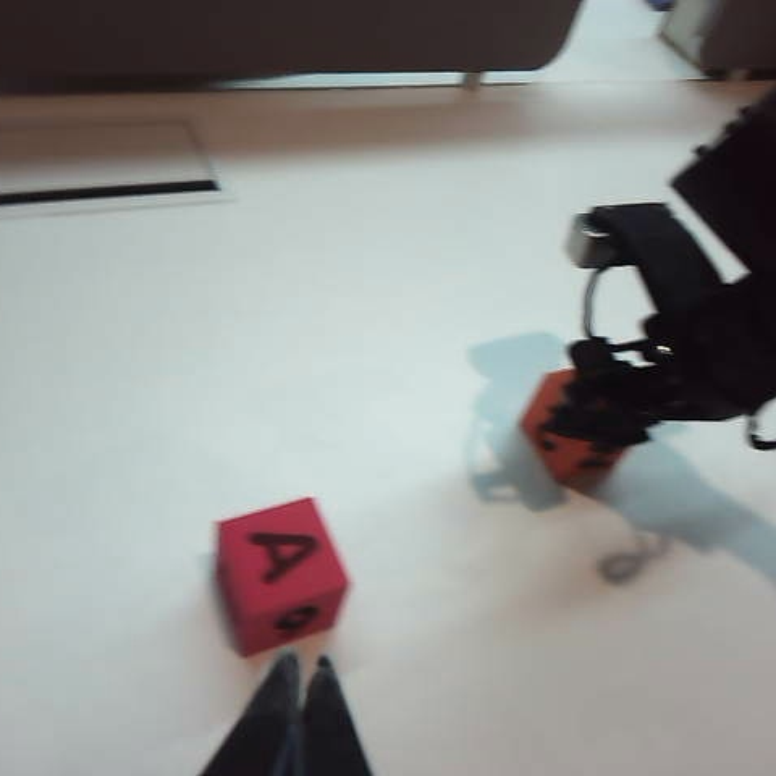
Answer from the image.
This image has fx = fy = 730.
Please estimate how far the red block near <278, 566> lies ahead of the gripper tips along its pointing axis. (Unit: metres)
~0.197 metres.
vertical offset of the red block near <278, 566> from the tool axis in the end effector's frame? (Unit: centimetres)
Down: 16.1 centimetres.
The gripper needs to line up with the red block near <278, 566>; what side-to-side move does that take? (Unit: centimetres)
Left: 3.9 centimetres.
